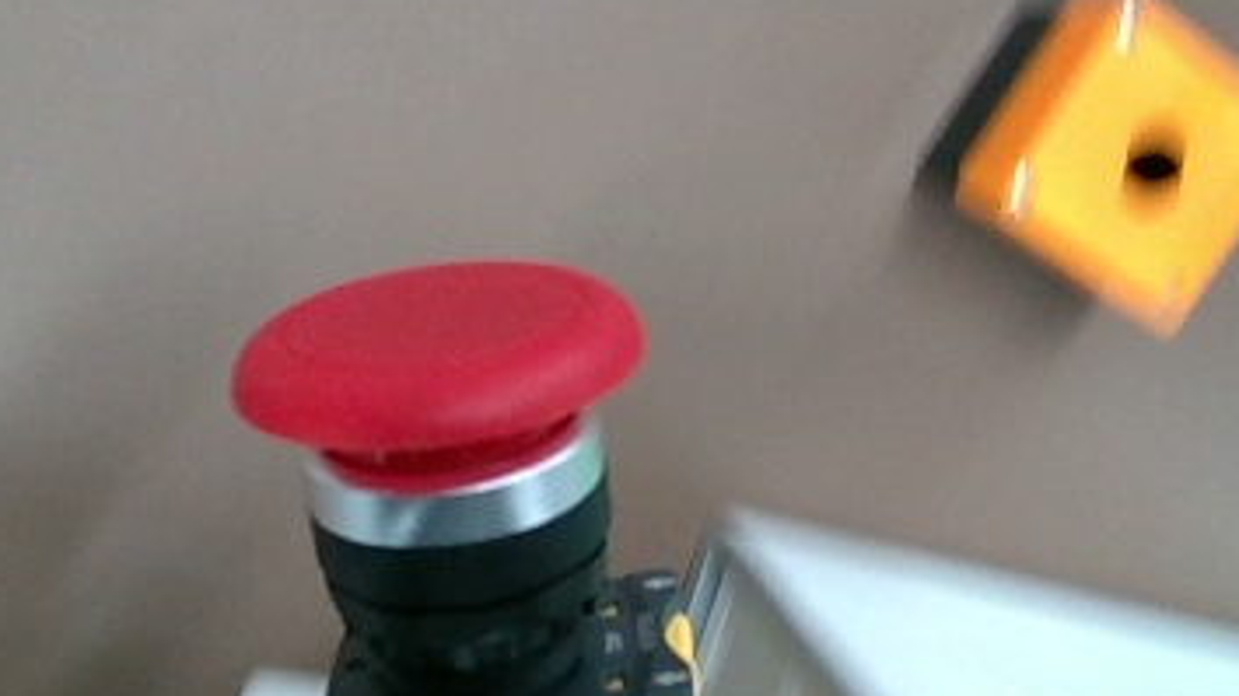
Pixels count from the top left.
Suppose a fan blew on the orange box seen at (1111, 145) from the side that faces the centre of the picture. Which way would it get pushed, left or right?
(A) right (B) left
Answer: (A) right
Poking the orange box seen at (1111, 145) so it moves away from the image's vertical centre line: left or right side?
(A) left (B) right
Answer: (A) left
